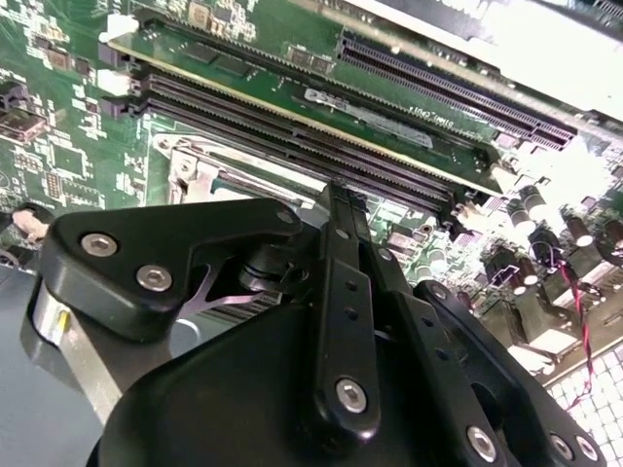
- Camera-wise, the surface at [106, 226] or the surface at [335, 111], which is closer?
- the surface at [106, 226]
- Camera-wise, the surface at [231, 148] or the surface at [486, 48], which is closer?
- the surface at [486, 48]
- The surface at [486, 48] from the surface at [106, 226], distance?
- 0.078 metres
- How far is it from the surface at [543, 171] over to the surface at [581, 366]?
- 0.092 metres
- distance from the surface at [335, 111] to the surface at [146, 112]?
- 0.078 metres
